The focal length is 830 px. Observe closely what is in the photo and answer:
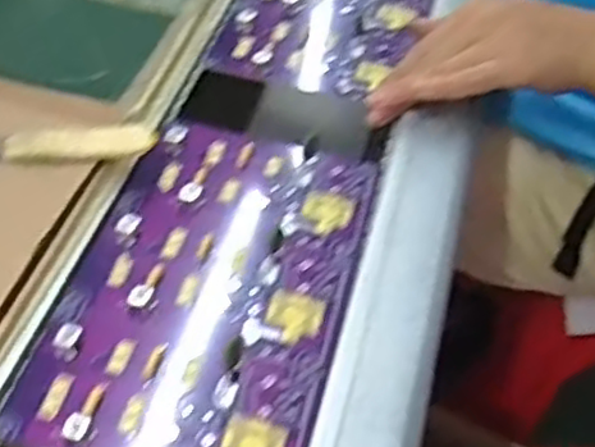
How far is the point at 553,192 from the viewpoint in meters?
0.799

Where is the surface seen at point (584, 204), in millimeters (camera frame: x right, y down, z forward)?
(263, -15, 793)

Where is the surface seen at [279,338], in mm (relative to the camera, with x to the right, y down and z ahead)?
(-9, 60, 423)

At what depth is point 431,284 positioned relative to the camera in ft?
1.467

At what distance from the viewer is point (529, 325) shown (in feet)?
3.209

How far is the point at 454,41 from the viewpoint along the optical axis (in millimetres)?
554

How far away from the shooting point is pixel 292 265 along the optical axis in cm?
46.1

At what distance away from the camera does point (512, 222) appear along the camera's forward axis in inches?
32.61

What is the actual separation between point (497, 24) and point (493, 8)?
15 millimetres

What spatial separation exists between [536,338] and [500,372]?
0.079 metres

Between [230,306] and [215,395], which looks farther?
[230,306]

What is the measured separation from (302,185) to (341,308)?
0.327ft

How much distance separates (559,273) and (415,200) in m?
0.370

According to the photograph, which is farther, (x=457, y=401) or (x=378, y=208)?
(x=457, y=401)

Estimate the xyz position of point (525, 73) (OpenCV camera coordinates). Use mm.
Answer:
(140, -91, 539)

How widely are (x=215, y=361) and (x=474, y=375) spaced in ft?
2.368

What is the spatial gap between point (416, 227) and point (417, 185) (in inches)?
1.54

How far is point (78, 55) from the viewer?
1.888 ft

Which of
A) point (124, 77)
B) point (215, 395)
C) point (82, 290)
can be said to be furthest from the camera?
point (124, 77)

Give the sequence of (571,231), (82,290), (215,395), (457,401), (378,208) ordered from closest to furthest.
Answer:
(215,395)
(82,290)
(378,208)
(571,231)
(457,401)

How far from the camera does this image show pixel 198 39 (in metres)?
0.602

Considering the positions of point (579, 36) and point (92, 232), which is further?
point (579, 36)

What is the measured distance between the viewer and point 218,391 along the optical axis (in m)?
0.392
